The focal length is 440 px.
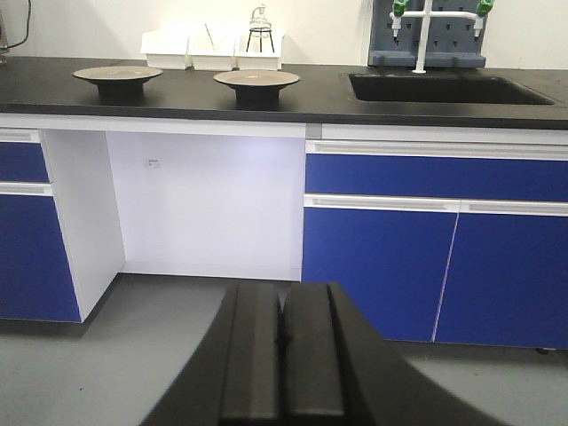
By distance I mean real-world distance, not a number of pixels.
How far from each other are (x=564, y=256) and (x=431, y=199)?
387 millimetres

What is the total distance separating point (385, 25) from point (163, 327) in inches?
51.62

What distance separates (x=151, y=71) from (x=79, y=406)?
0.926 metres

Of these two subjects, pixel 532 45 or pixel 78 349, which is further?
pixel 532 45

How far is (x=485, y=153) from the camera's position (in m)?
1.052

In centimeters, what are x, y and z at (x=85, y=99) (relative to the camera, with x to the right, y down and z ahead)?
(-48.8, -24.8, 110.1)

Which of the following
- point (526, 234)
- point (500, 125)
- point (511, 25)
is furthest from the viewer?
point (511, 25)

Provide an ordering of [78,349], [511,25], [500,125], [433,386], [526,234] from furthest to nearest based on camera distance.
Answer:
[511,25] → [78,349] → [526,234] → [500,125] → [433,386]

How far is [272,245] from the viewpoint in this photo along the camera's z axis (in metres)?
1.625

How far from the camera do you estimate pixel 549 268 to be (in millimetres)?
1163

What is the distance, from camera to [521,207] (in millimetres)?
1102

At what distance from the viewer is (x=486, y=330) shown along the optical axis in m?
1.261

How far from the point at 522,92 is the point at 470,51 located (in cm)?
38.1

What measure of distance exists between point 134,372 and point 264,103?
861 mm

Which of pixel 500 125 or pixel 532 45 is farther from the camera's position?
pixel 532 45

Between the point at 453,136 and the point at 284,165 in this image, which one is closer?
the point at 453,136

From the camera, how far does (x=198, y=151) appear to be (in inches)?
58.61

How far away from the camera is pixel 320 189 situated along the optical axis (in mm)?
1123

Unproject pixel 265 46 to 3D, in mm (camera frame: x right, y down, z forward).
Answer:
(-59, -544, 1569)

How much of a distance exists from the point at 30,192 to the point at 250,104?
0.638 meters

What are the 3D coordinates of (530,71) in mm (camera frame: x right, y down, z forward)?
(899, -465, 1609)

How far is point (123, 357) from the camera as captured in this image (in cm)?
134.9

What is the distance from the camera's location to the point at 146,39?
1526 millimetres
